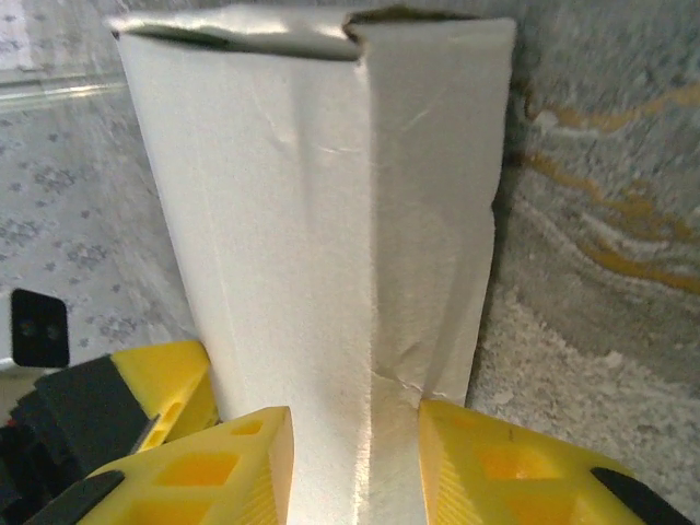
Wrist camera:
Relative to where the jaws point in the wrist view, the white thin-cardboard paper box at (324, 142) is 0.060 m up.
For the fingers to line up with the white thin-cardboard paper box, the hand should shift 0.006 m left.
